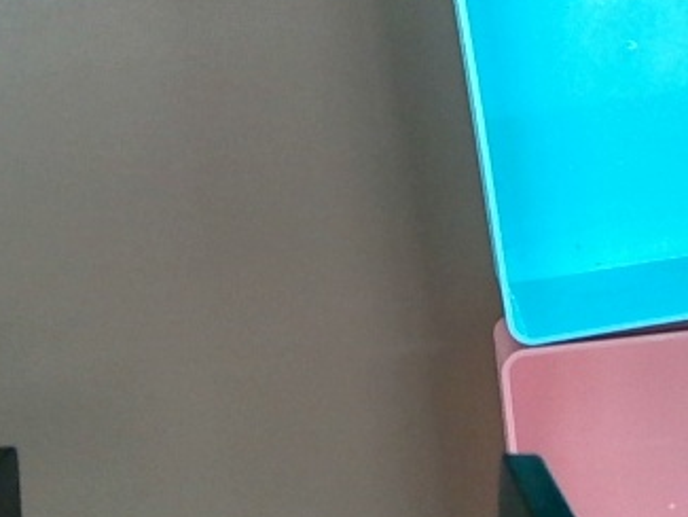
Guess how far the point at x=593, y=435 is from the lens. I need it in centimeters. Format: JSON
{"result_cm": 60.6}
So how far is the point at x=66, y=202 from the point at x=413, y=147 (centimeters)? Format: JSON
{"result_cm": 25.4}
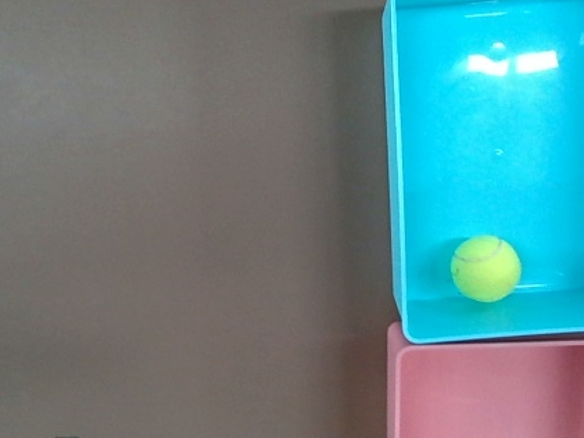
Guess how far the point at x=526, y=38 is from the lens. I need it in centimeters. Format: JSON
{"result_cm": 55.1}
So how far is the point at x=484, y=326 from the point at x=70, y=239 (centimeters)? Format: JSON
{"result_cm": 43.4}
